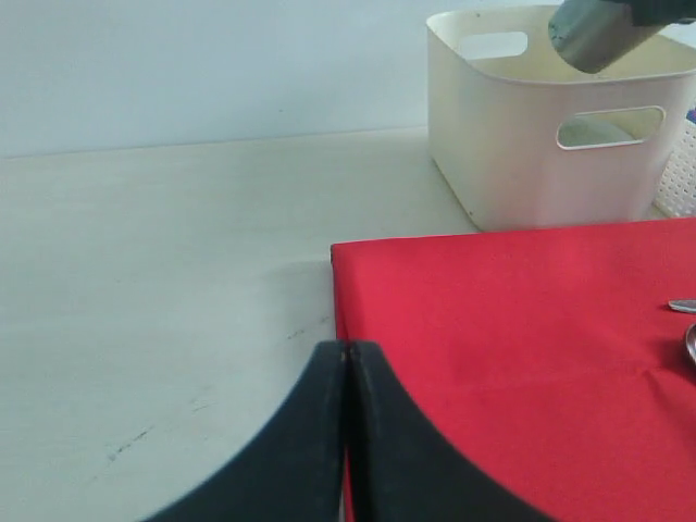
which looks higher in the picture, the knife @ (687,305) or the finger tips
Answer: the knife @ (687,305)
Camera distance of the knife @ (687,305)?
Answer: approximately 38.7 centimetres
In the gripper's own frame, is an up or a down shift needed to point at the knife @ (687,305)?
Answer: down
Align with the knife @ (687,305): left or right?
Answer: right
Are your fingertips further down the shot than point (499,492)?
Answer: no
